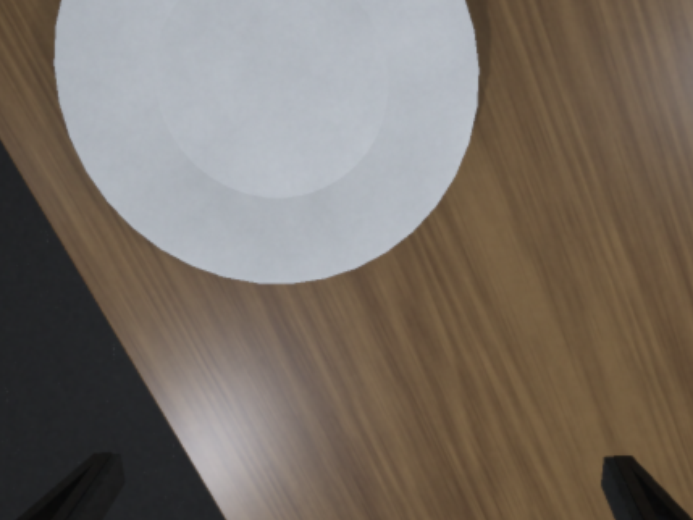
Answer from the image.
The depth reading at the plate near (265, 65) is 15.6 inches.
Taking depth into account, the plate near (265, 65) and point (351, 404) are 9.3 inches apart.
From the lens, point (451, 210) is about 16.6 inches away.
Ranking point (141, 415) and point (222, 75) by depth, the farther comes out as point (141, 415).
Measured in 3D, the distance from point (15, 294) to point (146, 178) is 44.1 inches.
